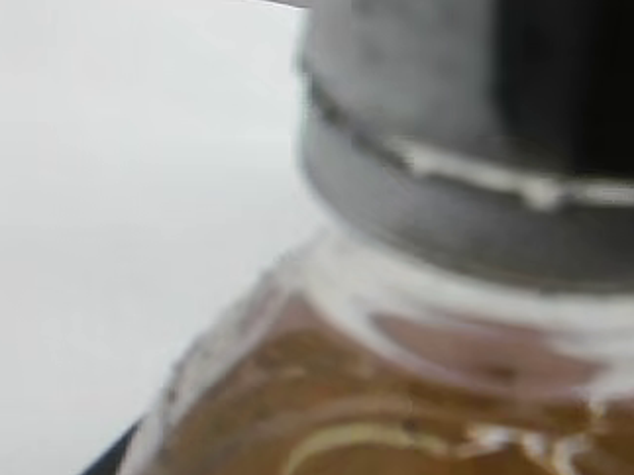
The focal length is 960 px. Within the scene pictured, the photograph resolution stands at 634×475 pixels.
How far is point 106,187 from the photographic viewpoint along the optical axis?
19.31 inches

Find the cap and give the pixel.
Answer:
(397, 16)

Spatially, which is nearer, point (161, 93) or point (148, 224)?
point (148, 224)

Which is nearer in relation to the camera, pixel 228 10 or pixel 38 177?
pixel 38 177

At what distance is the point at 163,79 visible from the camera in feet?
2.018

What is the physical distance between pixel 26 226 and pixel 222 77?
20.9cm

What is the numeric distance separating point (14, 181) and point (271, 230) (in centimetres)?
13.1

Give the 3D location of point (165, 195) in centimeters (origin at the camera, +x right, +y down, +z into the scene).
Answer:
(-7.4, -2.1, 48.8)

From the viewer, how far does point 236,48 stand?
2.204 feet

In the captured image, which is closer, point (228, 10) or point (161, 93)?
point (161, 93)

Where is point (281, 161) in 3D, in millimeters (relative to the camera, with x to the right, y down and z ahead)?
(-19, -41, 527)

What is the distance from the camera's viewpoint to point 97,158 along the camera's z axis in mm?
516

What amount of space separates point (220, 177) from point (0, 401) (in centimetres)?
18.6

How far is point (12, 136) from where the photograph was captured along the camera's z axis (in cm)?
53.3

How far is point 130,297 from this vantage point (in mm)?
411

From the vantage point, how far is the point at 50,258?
43.3 centimetres

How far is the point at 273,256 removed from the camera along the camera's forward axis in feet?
1.454

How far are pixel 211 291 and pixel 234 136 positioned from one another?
0.155 meters
